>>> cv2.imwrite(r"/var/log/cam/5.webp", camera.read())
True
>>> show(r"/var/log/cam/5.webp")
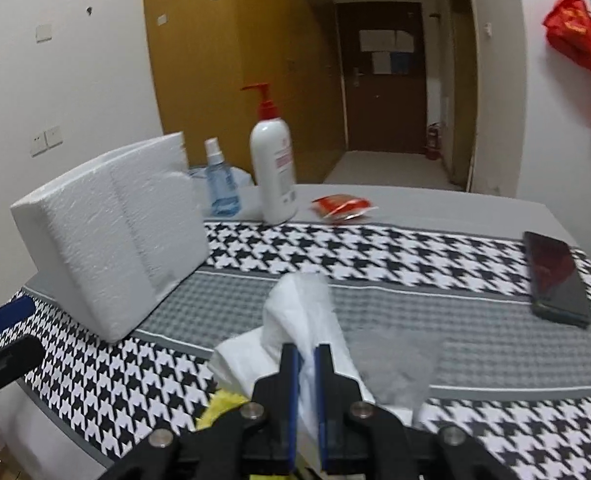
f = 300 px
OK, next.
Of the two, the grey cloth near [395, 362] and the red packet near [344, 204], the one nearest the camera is the grey cloth.
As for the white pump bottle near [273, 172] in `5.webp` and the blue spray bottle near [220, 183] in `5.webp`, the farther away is the blue spray bottle.
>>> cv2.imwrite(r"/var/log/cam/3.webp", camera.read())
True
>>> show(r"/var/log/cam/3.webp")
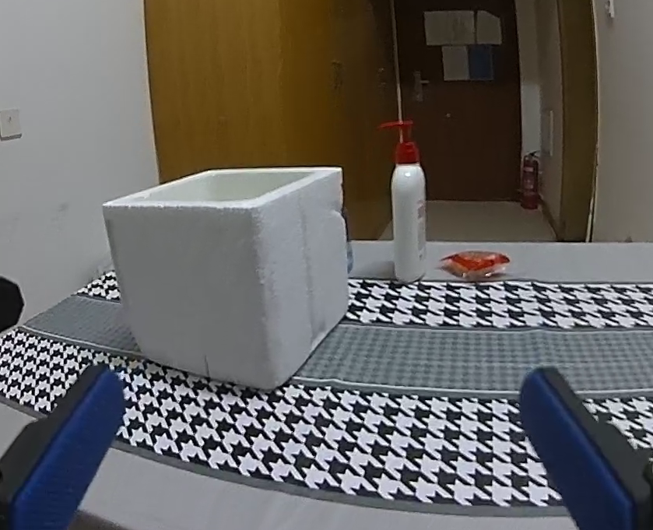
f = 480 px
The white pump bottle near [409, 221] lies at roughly five hundred seventy-one millimetres from the camera.
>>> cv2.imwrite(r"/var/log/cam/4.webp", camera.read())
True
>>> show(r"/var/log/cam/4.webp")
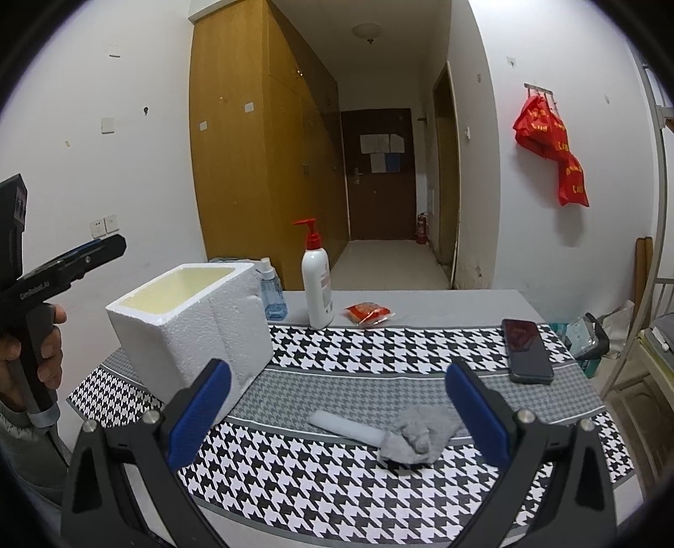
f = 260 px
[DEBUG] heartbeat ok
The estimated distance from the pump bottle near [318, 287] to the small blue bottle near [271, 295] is one hundred eighteen millimetres.
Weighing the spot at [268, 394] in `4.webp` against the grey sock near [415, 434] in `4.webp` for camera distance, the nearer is the grey sock near [415, 434] in `4.webp`.
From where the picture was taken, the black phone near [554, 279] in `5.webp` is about two hundred thirty millimetres away.
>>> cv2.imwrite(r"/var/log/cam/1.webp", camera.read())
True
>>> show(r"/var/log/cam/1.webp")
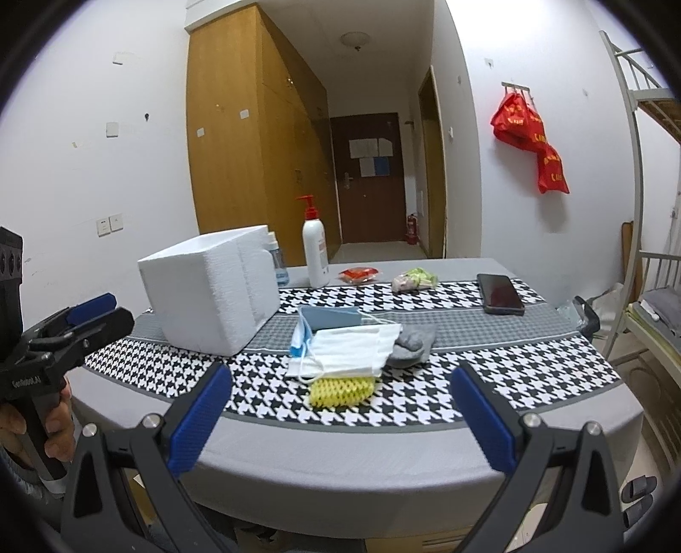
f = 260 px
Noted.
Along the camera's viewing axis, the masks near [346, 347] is three hundred two millimetres out.
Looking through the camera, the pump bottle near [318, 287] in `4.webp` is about four hundred forty-six millimetres away.
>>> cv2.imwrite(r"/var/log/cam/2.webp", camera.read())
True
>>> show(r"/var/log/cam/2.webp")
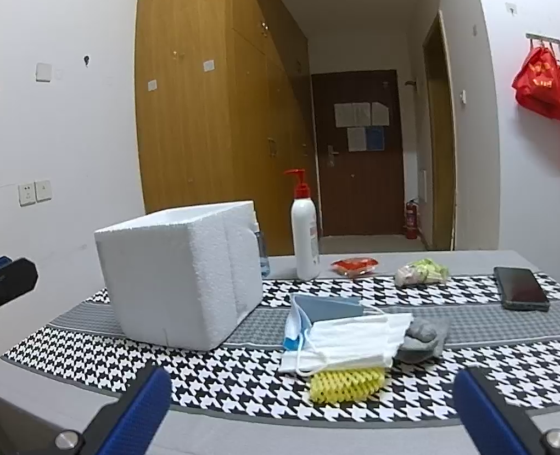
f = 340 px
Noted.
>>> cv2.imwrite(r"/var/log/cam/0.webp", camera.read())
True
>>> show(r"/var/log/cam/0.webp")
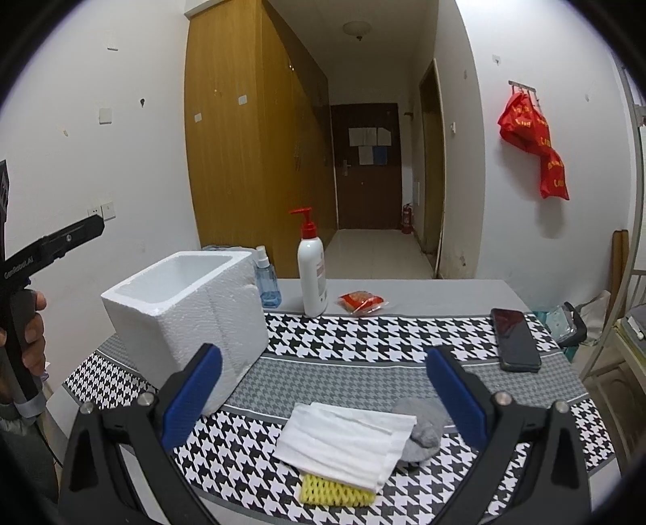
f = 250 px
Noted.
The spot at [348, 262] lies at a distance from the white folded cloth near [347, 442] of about two thousand five hundred thirty-eight millimetres.
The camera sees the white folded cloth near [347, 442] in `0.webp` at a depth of one hundred ninety-four millimetres.
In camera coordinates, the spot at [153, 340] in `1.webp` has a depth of four hundred eight millimetres.
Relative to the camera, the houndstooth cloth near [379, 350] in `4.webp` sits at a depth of four hundred seven millimetres.
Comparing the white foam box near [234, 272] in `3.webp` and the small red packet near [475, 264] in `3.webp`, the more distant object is the small red packet.
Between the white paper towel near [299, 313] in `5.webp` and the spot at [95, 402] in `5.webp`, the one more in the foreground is the white paper towel near [299, 313] in `5.webp`.
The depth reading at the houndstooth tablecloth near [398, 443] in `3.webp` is three hundred twenty-five millimetres.
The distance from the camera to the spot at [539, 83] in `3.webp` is three thousand four hundred thirty-three millimetres.
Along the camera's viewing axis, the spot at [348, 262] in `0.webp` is two thousand seven hundred four millimetres out.
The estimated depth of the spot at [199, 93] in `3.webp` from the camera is one thousand six hundred seventy millimetres.
